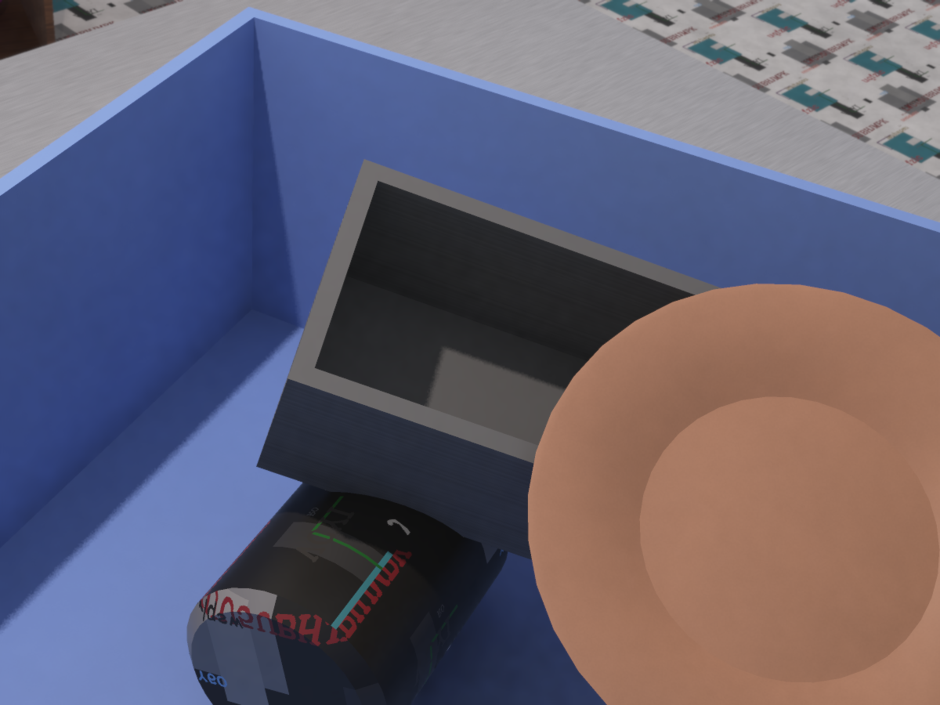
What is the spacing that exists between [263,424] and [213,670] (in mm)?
191

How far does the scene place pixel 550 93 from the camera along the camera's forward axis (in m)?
1.067

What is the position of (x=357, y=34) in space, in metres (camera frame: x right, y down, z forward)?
(-0.076, -0.216, 1.108)

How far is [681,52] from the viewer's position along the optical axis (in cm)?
112.9

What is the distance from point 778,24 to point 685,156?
223.5 centimetres

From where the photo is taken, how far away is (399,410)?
1.874 ft

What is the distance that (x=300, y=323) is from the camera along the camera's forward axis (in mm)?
840

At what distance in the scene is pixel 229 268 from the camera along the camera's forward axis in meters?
0.811

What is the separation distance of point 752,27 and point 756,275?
2.197 m

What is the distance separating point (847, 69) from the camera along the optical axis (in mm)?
2713

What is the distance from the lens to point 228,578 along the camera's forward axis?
597 millimetres

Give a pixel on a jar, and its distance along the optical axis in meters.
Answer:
(338, 605), 0.580 meters

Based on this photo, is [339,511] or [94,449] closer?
[339,511]

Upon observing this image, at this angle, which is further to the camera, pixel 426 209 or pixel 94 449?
pixel 94 449

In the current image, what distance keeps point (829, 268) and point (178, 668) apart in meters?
0.315

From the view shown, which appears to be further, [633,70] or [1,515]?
[633,70]

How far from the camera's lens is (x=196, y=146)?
0.739 metres

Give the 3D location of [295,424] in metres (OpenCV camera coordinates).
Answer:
(-0.063, 0.026, 0.590)
